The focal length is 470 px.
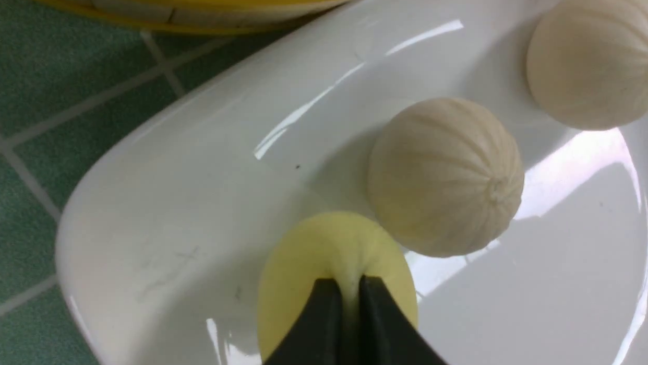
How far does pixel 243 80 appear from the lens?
130mm

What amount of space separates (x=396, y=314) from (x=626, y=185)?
0.583 feet

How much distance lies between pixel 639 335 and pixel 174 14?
258 millimetres

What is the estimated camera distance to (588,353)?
0.734 ft

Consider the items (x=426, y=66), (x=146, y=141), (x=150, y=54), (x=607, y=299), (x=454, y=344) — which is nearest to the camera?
(x=146, y=141)

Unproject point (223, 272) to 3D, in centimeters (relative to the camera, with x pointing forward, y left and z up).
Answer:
(14.9, 3.2, -2.8)

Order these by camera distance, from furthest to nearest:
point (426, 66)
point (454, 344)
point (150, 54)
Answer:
point (454, 344)
point (426, 66)
point (150, 54)

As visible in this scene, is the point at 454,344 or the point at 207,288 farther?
the point at 454,344

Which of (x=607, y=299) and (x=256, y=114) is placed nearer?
(x=256, y=114)

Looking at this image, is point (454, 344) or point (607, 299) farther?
point (607, 299)

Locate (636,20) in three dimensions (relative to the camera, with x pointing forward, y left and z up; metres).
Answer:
(0.152, -0.101, 0.052)

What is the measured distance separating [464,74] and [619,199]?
0.105 metres

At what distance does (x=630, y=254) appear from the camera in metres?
0.225

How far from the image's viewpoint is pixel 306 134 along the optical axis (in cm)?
15.3

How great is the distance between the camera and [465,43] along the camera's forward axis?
0.171 metres

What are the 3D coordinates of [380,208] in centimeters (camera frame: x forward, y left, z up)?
(14.6, -1.8, -0.8)

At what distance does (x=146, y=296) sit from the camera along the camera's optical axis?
134mm

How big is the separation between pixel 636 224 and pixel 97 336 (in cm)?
23.2

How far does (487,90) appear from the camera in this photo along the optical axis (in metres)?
0.179

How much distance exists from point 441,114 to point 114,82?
0.096m

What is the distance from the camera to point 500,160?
138 mm

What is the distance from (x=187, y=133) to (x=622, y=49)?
13.9 centimetres

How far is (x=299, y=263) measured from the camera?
112 mm
